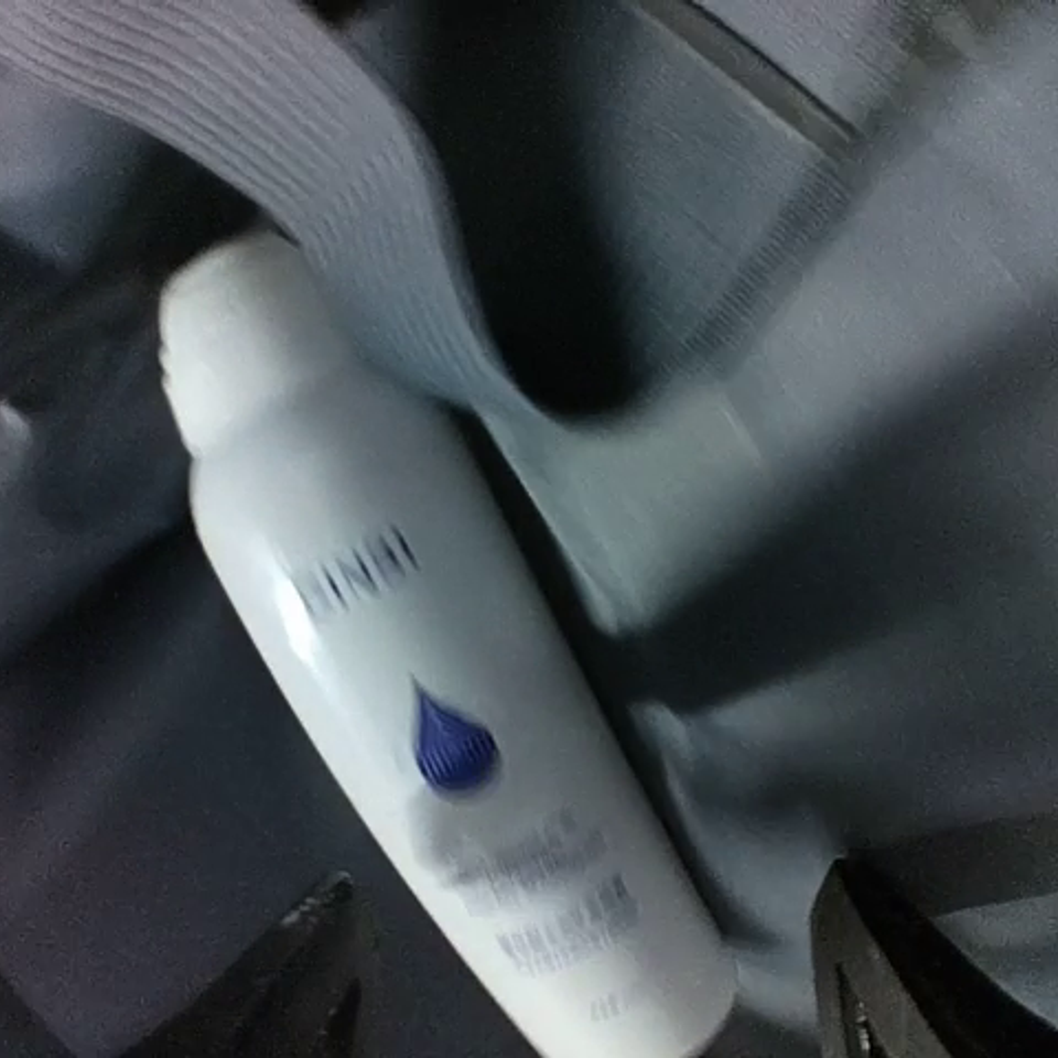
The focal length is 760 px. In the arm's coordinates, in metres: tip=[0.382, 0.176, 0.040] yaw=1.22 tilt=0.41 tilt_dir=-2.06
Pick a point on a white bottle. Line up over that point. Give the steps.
White bottle: pixel (433, 684)
Spot straight below the gripper: (643, 825)
Offset right in the picture ≈ -0.026 m
Offset up in the picture ≈ 0.027 m
Picture right, in the arm's axes = (cos(yaw), sin(yaw)) = (cos(1.22), sin(1.22)) = (0.344, 0.939)
Picture up, in the arm's axes = (-sin(yaw), cos(yaw)) = (-0.939, 0.344)
Move = offset right × picture right + offset up × picture up = -0.026 × (0.344, 0.939) + 0.027 × (-0.939, 0.344) = (-0.034, -0.015) m
New position = tip + move = (0.382, 0.176) + (-0.034, -0.015) = (0.348, 0.161) m
Distance to move = √((-0.034)² + (-0.015)²) = 0.037 m
Lined up already (within 0.02 m)? 0.037 ≥ 0.02, so no
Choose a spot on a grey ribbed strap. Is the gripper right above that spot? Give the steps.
Grey ribbed strap: pixel (344, 199)
Spot straight below the gripper: (643, 825)
Offset right in the picture ≈ -0.022 m
Offset up in the picture ≈ 0.088 m
Picture right, in the arm's axes = (cos(yaw), sin(yaw)) = (cos(1.22), sin(1.22)) = (0.344, 0.939)
Picture up, in the arm's axes = (-sin(yaw), cos(yaw)) = (-0.939, 0.344)
Move = offset right × picture right + offset up × picture up = -0.022 × (0.344, 0.939) + 0.088 × (-0.939, 0.344) = (-0.090, 0.010) m
New position = tip + move = (0.382, 0.176) + (-0.090, 0.010) = (0.292, 0.186) m
Distance to move = √((-0.090)² + 0.010²) = 0.091 m
Lined up (within 0.02 m)? 0.091 ≥ 0.02, so no
